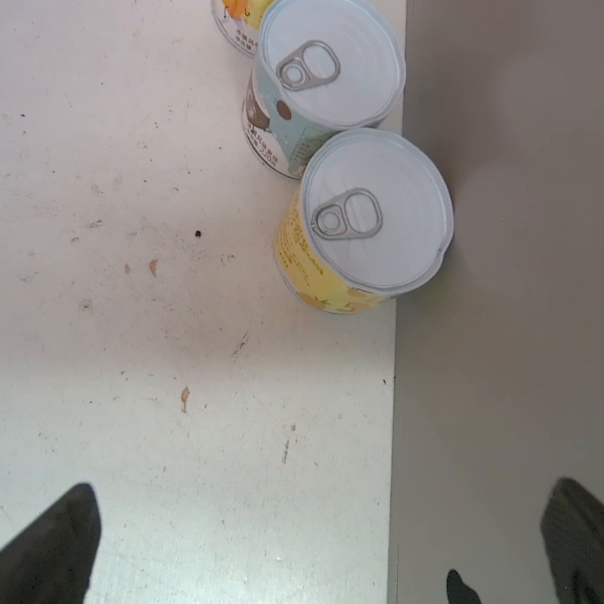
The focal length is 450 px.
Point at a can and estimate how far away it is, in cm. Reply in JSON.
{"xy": [365, 230], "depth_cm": 20.3}
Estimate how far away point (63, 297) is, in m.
0.216
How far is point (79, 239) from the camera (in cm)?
22.4
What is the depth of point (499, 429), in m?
0.166
